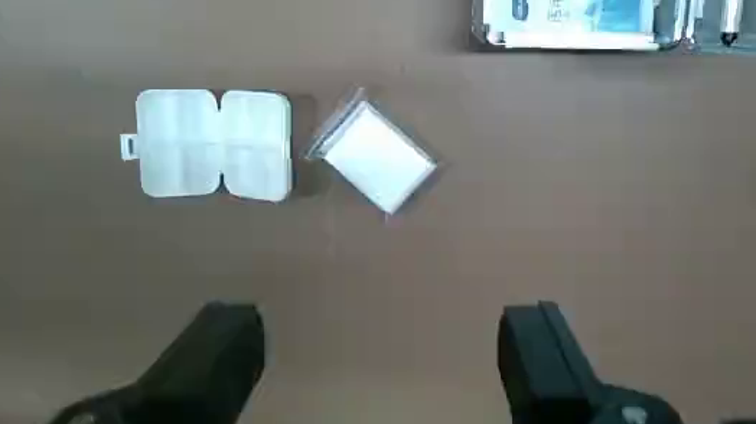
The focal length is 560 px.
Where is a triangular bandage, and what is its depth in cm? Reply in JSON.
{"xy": [378, 159], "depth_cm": 56.0}
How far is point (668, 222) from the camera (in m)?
0.60
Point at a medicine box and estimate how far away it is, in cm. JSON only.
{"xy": [257, 147], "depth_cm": 56.5}
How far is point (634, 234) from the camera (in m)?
0.60
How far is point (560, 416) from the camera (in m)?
0.10
